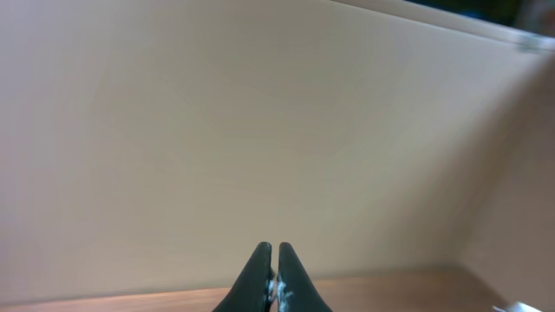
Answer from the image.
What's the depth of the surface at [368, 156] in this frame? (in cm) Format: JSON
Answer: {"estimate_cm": 74.0}
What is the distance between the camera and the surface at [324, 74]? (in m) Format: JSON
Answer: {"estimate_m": 0.628}
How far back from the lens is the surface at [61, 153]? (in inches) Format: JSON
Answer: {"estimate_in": 22.0}
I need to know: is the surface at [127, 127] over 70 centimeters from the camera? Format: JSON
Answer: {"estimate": false}
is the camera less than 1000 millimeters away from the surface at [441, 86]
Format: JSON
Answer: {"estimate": true}
